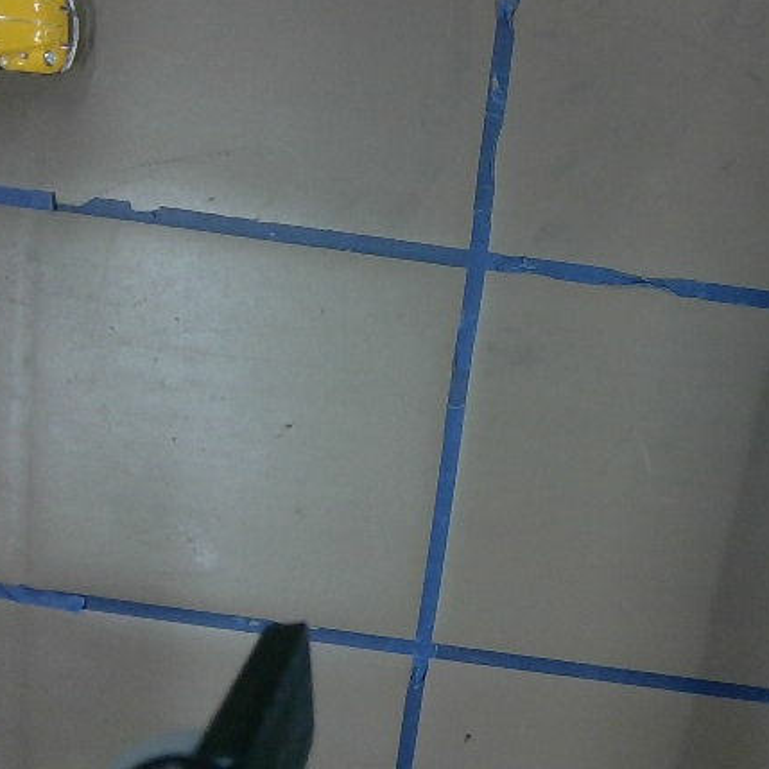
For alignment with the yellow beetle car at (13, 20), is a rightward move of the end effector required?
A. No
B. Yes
A. No

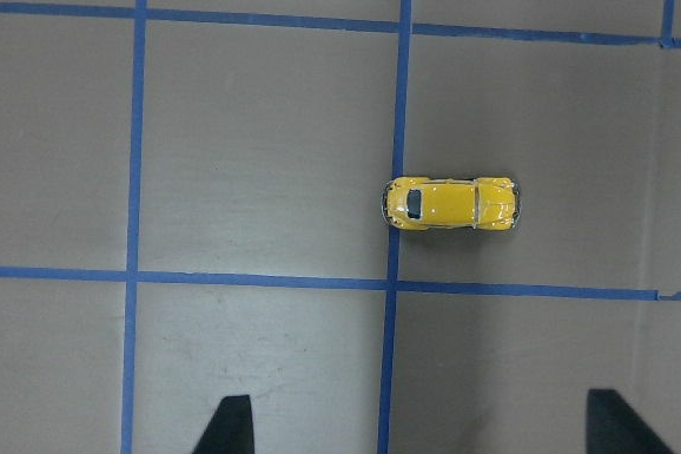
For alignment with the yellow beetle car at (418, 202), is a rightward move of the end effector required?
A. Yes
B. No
A. Yes

